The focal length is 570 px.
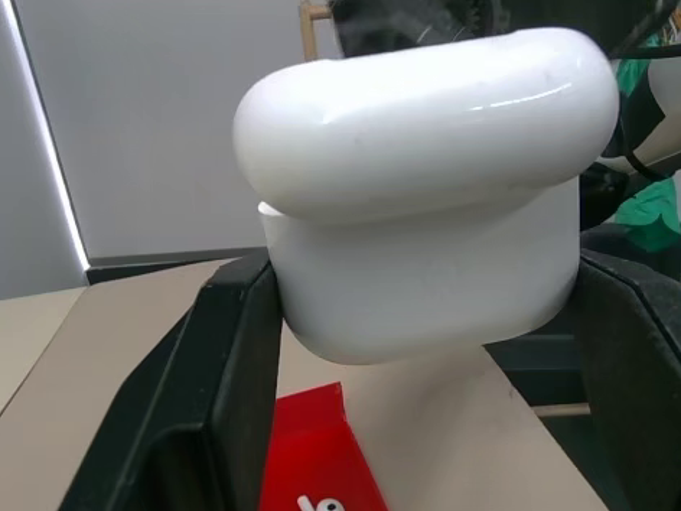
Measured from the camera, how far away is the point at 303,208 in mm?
76

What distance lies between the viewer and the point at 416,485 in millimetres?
319

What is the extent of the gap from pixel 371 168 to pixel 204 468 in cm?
4.0

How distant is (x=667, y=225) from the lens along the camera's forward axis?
87.3 centimetres

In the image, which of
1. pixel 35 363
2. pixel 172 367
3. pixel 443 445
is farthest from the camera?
pixel 35 363

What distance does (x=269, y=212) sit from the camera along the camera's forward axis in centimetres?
8.8

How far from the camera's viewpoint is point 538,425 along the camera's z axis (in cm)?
34.6

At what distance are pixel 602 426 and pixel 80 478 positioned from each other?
6.9 centimetres

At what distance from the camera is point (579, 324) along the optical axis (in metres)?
0.094

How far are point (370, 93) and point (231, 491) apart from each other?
0.050 meters

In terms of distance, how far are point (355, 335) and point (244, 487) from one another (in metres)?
0.030

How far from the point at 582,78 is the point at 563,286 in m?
0.036

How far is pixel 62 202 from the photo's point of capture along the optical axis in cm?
128.6

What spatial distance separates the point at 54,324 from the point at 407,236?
62.1cm

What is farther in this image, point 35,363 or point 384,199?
point 35,363

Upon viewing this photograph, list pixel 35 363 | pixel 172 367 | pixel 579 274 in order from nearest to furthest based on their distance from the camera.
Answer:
pixel 172 367 → pixel 579 274 → pixel 35 363

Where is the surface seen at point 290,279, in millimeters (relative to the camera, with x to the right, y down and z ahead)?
(-8, 4, 92)

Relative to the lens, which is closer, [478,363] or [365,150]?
[365,150]

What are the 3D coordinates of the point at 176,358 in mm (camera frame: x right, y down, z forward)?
(-20, 12, 69)

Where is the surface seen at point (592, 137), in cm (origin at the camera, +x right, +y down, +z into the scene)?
(3.2, -1.5, 7.1)

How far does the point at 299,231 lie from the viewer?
85 millimetres

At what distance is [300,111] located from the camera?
0.070 m
